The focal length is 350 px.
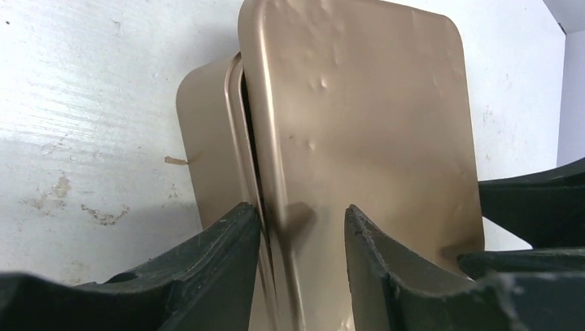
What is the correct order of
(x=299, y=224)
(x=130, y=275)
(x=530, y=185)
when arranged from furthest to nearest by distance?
(x=530, y=185)
(x=299, y=224)
(x=130, y=275)

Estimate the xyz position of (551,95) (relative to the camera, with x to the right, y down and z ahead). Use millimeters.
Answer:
(460, -124, 598)

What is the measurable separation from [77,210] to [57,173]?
18 millimetres

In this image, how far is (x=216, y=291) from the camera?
84mm

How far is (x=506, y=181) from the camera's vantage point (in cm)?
26.2

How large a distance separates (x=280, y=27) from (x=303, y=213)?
2.96 inches

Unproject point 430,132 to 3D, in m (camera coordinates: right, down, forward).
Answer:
(0.083, -0.019, 0.206)

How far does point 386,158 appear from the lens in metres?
0.179

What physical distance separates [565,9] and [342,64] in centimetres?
70.6

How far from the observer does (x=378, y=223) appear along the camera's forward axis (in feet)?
0.574

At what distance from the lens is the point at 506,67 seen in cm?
46.5

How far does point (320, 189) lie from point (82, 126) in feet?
0.356

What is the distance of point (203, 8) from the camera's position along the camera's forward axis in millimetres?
193

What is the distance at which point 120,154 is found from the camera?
0.556 ft

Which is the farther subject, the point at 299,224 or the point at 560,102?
the point at 560,102

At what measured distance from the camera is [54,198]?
15.4cm

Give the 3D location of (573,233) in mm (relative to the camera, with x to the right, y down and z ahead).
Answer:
(206, 50, 244)

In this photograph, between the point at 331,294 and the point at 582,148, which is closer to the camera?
the point at 331,294

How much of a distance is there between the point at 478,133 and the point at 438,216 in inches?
10.13

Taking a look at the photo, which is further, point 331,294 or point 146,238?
point 146,238

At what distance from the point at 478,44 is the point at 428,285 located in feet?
1.402

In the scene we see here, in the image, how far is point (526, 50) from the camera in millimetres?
512

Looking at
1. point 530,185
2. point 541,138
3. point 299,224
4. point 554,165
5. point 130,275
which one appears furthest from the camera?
point 554,165
